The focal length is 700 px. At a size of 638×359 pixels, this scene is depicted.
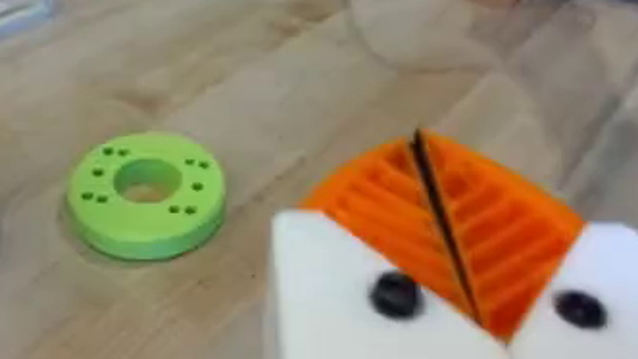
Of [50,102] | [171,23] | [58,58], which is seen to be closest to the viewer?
[50,102]

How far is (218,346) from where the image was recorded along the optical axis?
33.6 cm

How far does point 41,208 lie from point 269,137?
151mm

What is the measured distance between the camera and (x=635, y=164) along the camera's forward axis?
1.574 ft

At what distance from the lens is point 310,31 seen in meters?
0.564

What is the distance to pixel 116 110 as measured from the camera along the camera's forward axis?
0.459 meters

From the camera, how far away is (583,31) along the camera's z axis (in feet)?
1.997

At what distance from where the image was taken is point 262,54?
0.531 meters

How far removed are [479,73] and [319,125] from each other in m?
0.146

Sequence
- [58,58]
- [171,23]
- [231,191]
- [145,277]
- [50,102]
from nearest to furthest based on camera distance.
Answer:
[145,277], [231,191], [50,102], [58,58], [171,23]

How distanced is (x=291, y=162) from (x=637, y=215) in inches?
8.16

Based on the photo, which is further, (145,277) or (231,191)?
(231,191)

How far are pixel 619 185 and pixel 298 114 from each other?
0.206m

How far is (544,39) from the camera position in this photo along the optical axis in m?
0.591

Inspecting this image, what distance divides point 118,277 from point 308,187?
128mm

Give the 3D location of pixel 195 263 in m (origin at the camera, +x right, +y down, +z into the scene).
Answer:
(-0.066, 0.045, 0.371)

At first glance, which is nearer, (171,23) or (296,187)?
(296,187)

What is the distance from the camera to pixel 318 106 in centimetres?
48.8

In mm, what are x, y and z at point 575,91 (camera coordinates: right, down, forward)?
(187, -66, 538)

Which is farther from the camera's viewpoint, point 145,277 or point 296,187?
point 296,187

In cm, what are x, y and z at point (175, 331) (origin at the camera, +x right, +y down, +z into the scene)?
(-7.0, 7.3, 33.9)

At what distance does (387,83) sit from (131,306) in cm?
26.2

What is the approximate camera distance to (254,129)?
0.462 metres
